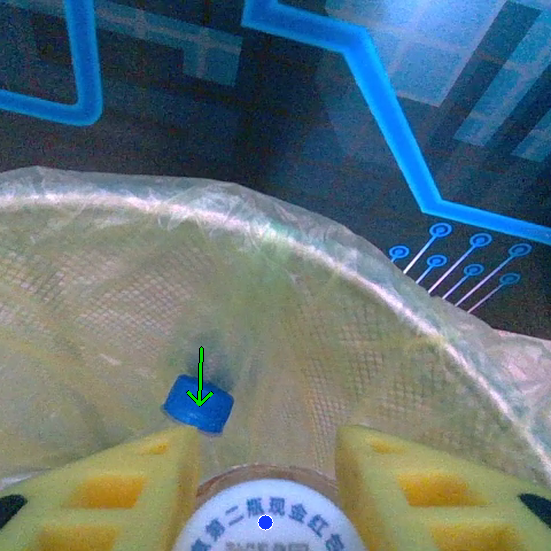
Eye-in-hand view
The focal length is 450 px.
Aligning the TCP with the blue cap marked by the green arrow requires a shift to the left.
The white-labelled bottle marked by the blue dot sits 26 mm from the gripper's fingertips.
